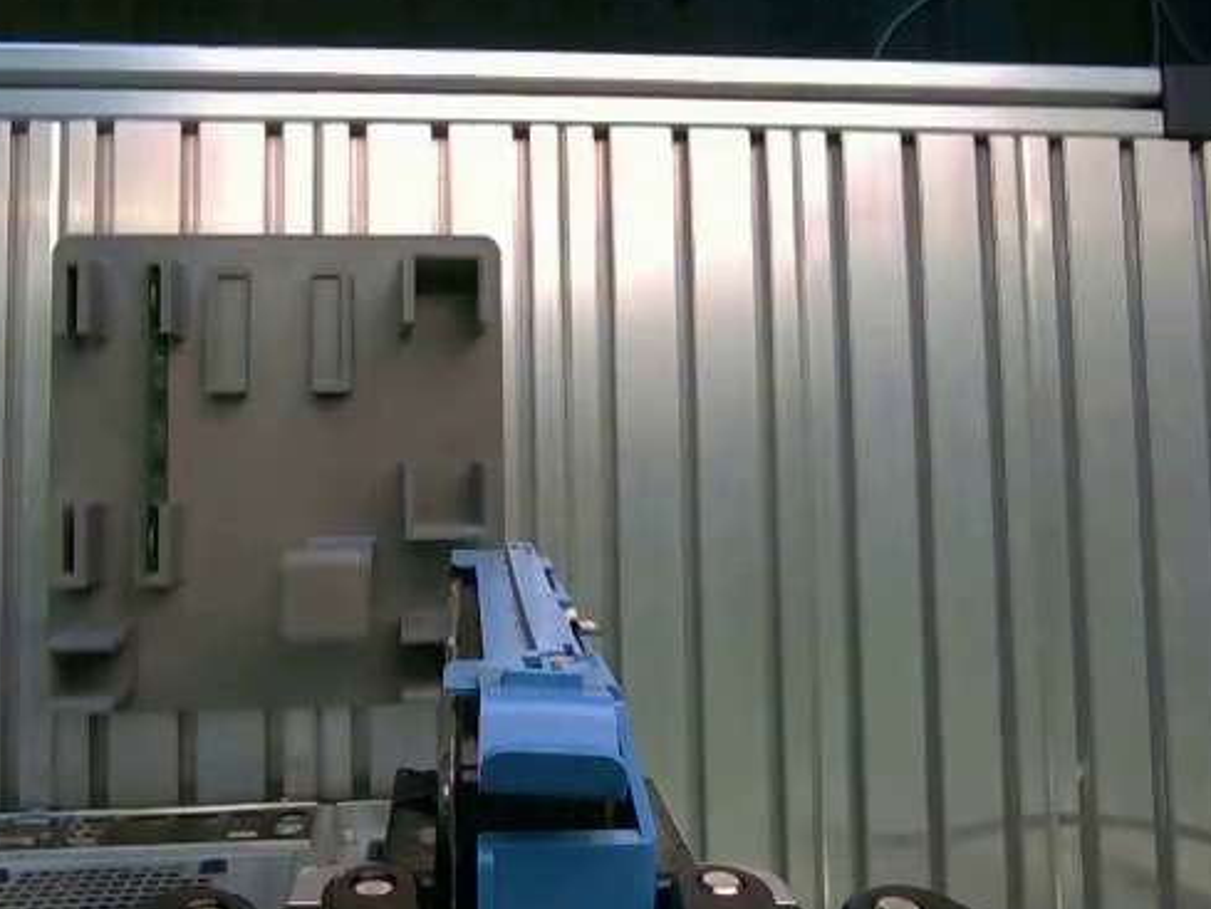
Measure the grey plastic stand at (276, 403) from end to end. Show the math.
Real size ≈ 21.2 cm
Edges: (276, 239), (276, 704)
Apparent size = 704 - 239 = 465 px
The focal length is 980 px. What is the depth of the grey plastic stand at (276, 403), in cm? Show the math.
Depth = focal length * real size / apparent size = 980 * 21.2 / 465 = 44.7 cm
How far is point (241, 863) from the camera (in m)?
0.371
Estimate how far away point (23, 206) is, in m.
0.454
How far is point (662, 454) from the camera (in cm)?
47.4
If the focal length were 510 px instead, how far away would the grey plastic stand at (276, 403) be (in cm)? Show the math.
Depth = focal length * real size / apparent size = 510 * 21.2 / 465 = 23.3 cm
